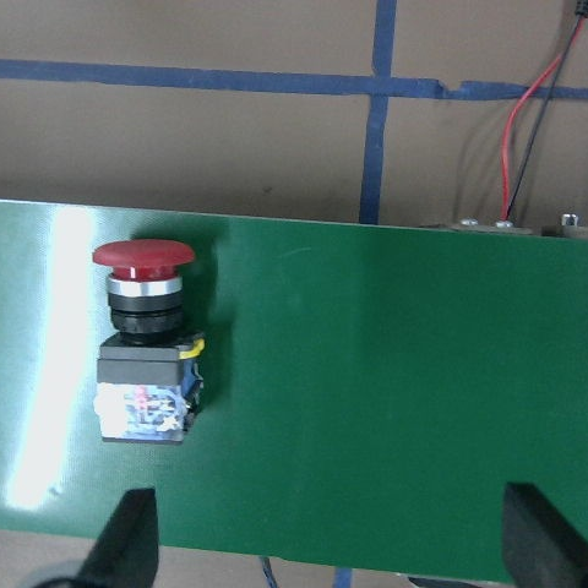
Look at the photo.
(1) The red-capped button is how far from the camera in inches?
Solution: About 8.6in
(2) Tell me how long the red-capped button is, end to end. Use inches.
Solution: About 1.5in
